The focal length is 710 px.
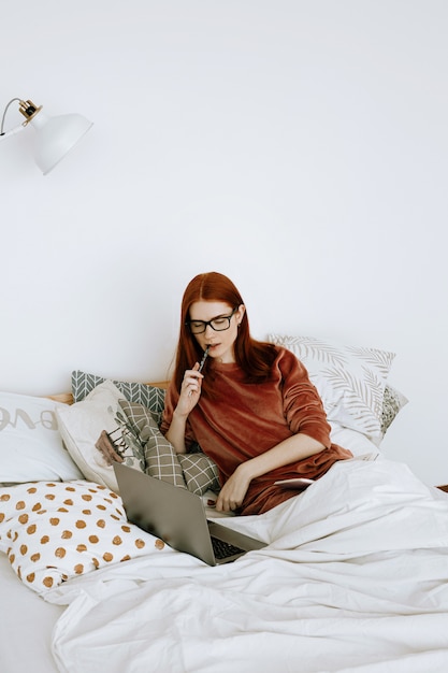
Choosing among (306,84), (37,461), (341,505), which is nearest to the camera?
(341,505)

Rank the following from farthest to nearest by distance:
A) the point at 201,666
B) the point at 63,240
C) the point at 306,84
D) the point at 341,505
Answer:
the point at 306,84 > the point at 63,240 > the point at 341,505 > the point at 201,666

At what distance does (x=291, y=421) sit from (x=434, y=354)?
1350 millimetres

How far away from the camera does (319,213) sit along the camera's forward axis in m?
2.74

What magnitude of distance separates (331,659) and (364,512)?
42 cm

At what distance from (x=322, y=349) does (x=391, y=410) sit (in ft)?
1.12

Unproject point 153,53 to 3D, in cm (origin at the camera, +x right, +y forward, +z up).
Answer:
(-23, 230, 91)

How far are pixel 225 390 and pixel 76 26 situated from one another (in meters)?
1.18

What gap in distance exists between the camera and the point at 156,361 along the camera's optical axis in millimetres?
2434

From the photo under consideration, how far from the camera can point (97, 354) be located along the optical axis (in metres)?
2.31

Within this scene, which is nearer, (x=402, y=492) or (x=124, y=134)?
(x=402, y=492)

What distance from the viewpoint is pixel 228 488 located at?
1863 millimetres

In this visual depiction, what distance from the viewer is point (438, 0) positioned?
9.39 feet

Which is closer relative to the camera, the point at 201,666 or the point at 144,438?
the point at 201,666

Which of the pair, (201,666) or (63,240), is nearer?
(201,666)

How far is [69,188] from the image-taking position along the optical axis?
7.21 feet

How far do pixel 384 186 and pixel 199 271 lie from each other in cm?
90

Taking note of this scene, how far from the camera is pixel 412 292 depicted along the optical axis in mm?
3008

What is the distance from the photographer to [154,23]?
2289 millimetres

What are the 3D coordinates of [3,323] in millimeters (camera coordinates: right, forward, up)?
(-661, 2146, 40)

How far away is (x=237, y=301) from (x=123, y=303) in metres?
0.51

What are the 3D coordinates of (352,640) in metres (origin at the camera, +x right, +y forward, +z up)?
(0.21, 1.16, -0.49)

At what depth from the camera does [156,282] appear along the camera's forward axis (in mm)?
2404
